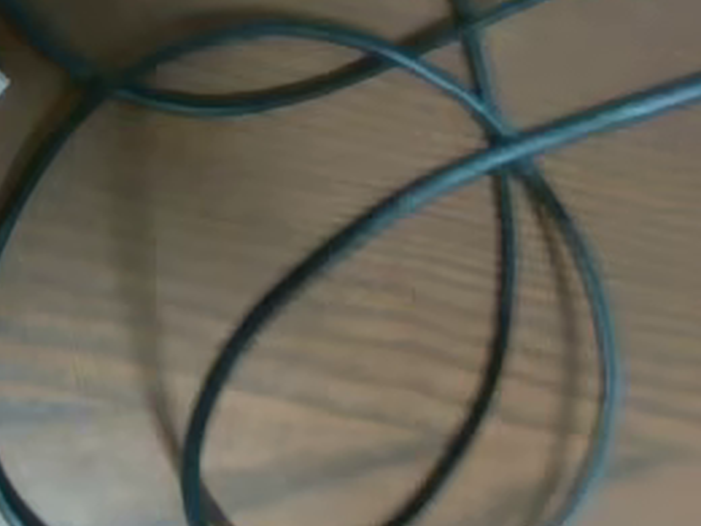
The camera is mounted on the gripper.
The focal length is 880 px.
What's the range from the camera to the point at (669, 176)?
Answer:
32.7cm
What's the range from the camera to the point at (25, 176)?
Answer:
21.3cm
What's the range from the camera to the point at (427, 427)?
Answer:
27.2cm
